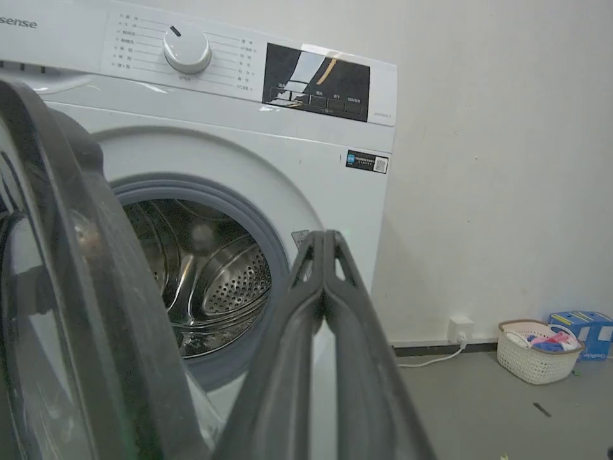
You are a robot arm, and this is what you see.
i need the depth for the surface at (539, 291)
Report lengths in cm.
125.1 cm.

Which of the surface at (557, 18) and the surface at (113, 26) is at the greater distance from the camera?
The surface at (557, 18).

Out of the surface at (105, 47) and the surface at (557, 289), which one is the farther away?
The surface at (557, 289).

Ranking the surface at (516, 92) and the surface at (110, 73) by distance from the camera, which comes out farther?
The surface at (516, 92).

